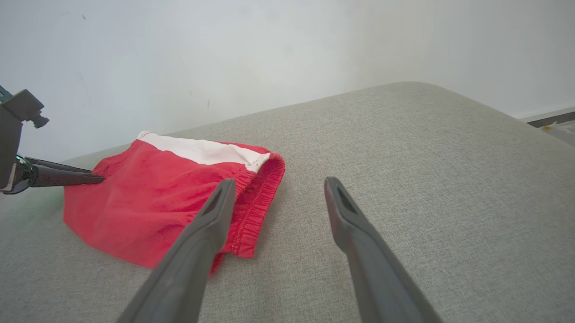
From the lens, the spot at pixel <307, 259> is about 0.172 m away.
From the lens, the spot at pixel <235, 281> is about 0.168 m away.
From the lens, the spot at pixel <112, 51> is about 0.517 m away.
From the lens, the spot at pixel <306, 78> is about 0.593 m away.
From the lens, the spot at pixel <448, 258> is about 0.155 m away.
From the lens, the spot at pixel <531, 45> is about 0.596 m away.
